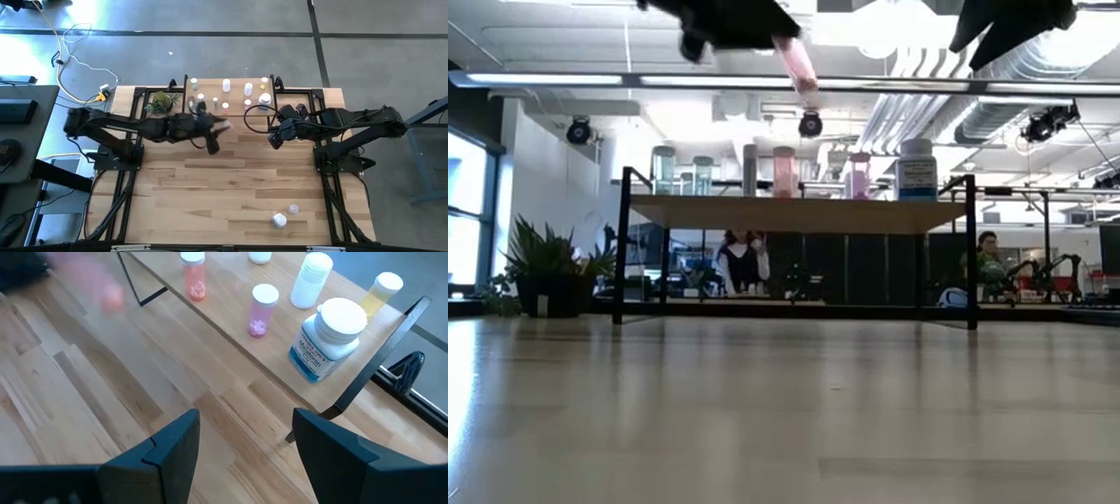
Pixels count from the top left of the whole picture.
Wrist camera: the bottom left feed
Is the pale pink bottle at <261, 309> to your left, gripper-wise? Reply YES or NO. NO
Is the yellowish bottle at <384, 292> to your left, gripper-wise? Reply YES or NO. NO
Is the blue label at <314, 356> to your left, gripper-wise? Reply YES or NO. NO
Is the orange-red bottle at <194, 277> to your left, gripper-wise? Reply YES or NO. YES
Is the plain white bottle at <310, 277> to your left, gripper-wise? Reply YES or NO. NO
